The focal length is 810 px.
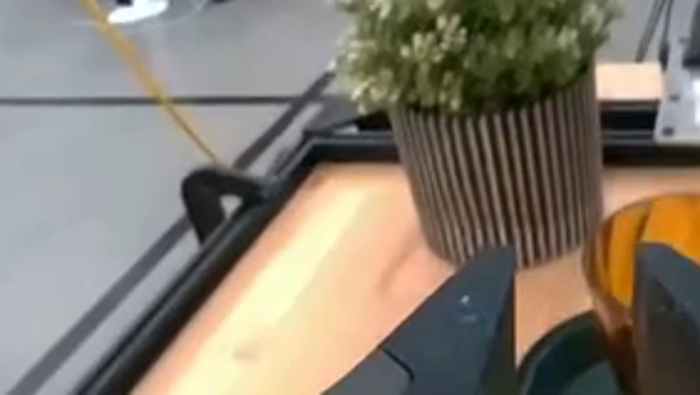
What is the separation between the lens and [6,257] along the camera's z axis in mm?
2582

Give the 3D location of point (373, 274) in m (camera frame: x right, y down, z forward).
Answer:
(0.018, 0.052, 0.557)

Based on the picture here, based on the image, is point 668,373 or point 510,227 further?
point 510,227

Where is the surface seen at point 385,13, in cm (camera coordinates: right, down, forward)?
(2.1, -10.2, 44.8)

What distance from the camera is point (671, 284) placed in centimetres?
8.6

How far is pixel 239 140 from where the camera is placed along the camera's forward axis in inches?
113.39

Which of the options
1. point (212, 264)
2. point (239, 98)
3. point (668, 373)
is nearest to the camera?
point (668, 373)

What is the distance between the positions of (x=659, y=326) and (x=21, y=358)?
7.294 feet

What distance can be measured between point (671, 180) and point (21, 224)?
2.502m

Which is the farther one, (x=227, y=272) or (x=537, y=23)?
(x=227, y=272)

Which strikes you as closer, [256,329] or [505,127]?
[505,127]

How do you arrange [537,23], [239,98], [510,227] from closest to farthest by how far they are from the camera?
[537,23] → [510,227] → [239,98]

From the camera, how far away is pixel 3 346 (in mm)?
2186

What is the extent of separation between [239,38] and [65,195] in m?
1.258

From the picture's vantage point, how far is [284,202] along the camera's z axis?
0.660 m

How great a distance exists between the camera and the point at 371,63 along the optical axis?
47.0 centimetres

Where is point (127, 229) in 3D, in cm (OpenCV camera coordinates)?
(-63.8, 9.1, 254.7)

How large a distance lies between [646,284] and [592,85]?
1.348 ft

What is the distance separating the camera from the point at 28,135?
3345 millimetres

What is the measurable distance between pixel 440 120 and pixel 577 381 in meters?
0.165

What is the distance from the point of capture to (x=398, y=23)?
0.445 metres

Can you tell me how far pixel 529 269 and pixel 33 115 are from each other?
3.315 m

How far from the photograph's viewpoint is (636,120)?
609mm
